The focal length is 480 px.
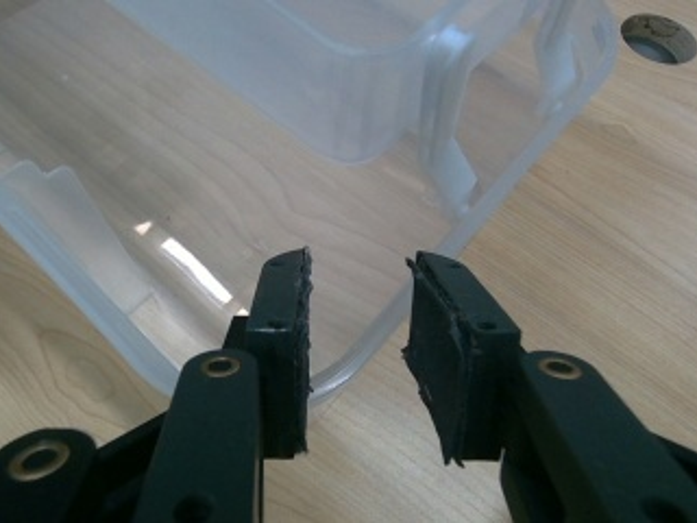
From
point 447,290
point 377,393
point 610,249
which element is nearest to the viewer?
point 447,290

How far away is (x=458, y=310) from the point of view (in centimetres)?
8.4

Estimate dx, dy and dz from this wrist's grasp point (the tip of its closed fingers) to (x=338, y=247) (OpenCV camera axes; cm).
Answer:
(-0.7, -1.3, 11.7)

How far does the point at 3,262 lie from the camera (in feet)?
0.686

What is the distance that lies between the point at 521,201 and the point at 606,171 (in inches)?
2.24

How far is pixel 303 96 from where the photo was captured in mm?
276

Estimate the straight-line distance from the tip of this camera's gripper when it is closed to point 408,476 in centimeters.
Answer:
11.0

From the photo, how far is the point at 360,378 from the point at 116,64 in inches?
9.07

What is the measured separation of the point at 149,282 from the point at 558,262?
0.646 ft

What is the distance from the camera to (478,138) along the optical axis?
0.886ft

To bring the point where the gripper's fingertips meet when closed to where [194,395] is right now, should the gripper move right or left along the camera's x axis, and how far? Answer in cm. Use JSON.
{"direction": "left", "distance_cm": 2.3}

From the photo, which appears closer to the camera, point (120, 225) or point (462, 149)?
point (120, 225)

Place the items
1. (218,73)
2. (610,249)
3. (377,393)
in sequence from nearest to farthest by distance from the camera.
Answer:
(377,393) < (610,249) < (218,73)

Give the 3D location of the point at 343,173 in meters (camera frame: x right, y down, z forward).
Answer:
(-0.003, -0.046, 0.249)

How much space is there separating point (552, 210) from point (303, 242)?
0.131 metres

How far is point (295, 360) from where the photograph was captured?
7.8 cm

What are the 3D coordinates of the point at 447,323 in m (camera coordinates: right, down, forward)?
(0.017, 0.011, 0.085)

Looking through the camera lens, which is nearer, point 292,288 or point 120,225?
point 292,288

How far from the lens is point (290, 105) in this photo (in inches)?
10.59

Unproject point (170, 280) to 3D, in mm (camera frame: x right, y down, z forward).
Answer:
(-82, 9, 213)

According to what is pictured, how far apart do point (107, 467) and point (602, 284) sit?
0.234 meters

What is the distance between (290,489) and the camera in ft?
0.592

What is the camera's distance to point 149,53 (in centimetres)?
27.8

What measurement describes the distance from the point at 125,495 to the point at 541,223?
234mm

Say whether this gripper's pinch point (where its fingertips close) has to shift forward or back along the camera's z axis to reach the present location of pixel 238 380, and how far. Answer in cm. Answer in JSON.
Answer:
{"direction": "back", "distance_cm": 4.5}

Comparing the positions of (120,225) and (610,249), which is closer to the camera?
(120,225)

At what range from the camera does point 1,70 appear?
261 mm
